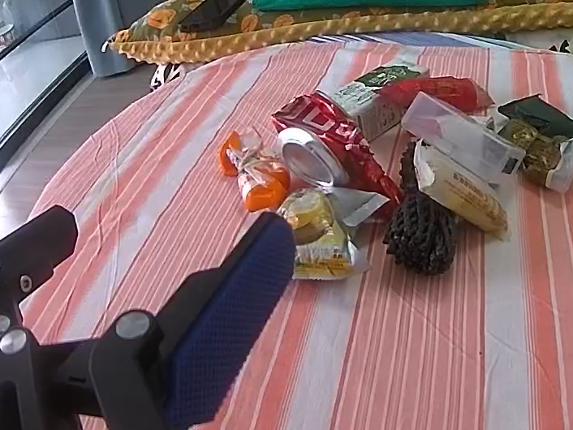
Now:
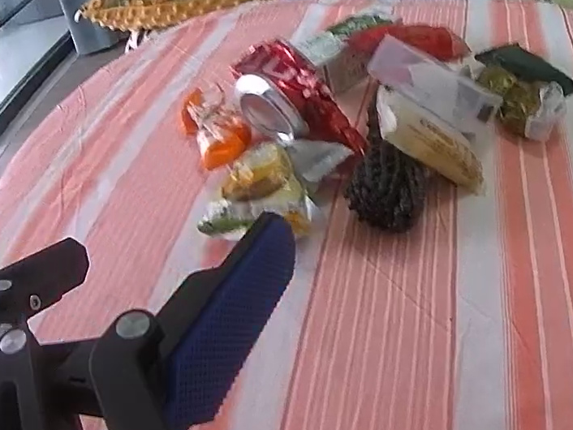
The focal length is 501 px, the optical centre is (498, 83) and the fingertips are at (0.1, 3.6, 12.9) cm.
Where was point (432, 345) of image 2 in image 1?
[464, 376]
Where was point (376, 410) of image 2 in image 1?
out of view
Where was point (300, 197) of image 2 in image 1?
[343, 242]
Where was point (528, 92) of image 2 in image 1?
[549, 146]
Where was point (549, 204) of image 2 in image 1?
[568, 250]
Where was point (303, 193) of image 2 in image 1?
[345, 238]
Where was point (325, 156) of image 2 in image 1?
[363, 203]
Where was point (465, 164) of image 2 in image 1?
[493, 213]
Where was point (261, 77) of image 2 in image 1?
[304, 129]
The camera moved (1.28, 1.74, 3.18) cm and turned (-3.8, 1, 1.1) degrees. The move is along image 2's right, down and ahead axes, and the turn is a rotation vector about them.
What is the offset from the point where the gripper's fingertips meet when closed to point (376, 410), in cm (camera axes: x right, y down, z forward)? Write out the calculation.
Same point in image 1: out of view, so can't triangulate
Depth ≈ 20.0 cm
Right of the camera ≈ -5.9 cm
Down from the camera ≈ 15.9 cm
Offset = (right, down, depth) − fingertips = (-5.9, 15.9, 20.0) − (0.1, 3.6, 12.9) = (-6.0, 12.3, 7.1) cm
Is that point where the fingertips would close? no
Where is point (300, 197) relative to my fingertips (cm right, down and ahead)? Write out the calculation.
Same point in image 1: (343, 242)
Lens distortion: too large to triangulate
Depth ≈ 27.1 cm
Right of the camera ≈ -11.5 cm
Down from the camera ≈ 6.7 cm
Offset = (right, down, depth) − fingertips = (-11.5, 6.7, 27.1) − (0.1, 3.6, 12.9) = (-11.6, 3.1, 14.2) cm
Is that point where the fingertips would close? no
